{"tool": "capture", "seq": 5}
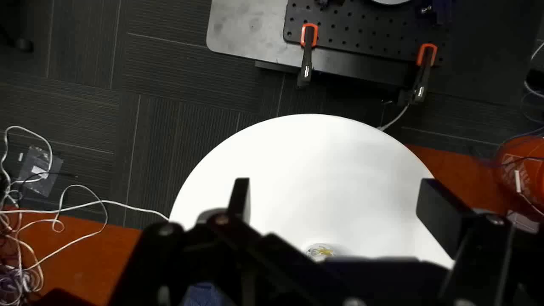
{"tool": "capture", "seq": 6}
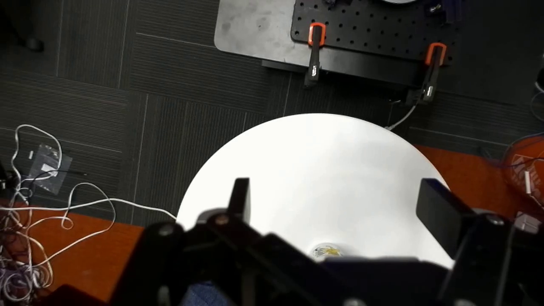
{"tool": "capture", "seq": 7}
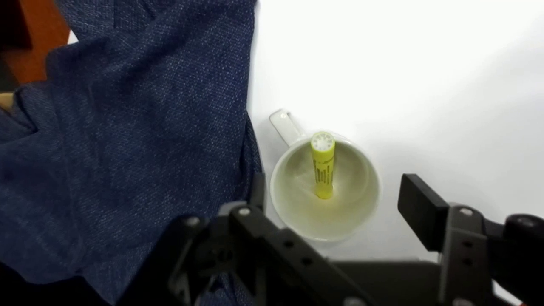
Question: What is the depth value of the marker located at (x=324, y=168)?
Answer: 26.4 centimeters

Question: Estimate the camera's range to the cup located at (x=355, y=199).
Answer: 31.0 centimeters

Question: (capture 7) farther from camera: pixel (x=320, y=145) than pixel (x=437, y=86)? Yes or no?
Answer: no

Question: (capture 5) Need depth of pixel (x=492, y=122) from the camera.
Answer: 128.3 centimeters

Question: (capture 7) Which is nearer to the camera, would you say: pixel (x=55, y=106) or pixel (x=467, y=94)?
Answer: pixel (x=467, y=94)

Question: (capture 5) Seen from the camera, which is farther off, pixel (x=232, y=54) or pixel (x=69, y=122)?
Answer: pixel (x=69, y=122)

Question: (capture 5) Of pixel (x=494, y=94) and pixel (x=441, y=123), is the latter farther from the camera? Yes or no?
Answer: yes

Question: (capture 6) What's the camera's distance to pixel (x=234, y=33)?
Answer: 59.0 centimeters

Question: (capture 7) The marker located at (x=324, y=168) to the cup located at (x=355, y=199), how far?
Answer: 6.9 centimeters

